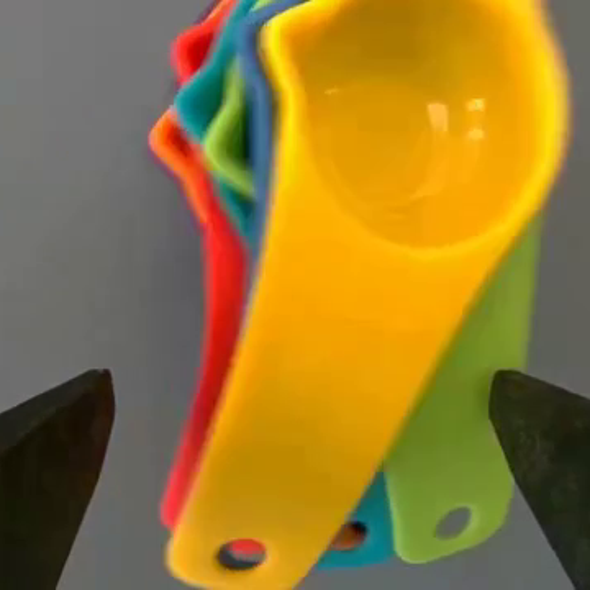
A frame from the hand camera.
Question: Teleop question: on the wrist feed, do I drive up or down to aim at the handles at <269, 490>?
Answer: down

Question: Which way is the handles at <269, 490> from the fingertips, left or right, and how far? I need it in meters.
Answer: left: 0.007

